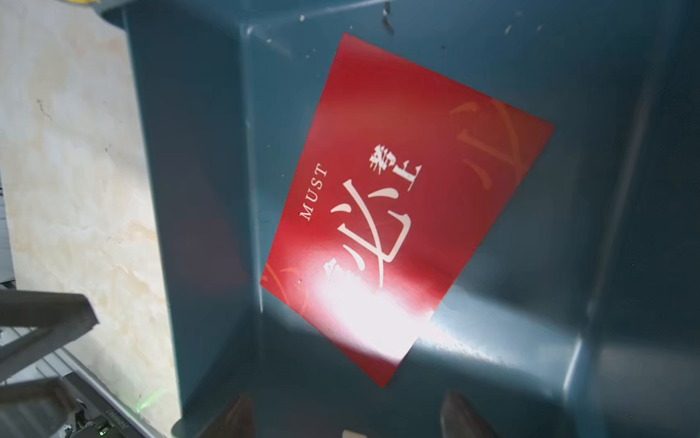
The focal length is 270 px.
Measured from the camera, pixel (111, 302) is 28.3 cm away.
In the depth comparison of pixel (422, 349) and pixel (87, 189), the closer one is pixel (422, 349).
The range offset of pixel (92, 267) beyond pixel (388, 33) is 16.1 cm.
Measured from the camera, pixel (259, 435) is 12.6 cm away.
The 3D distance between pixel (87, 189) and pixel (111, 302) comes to 10.9 cm.
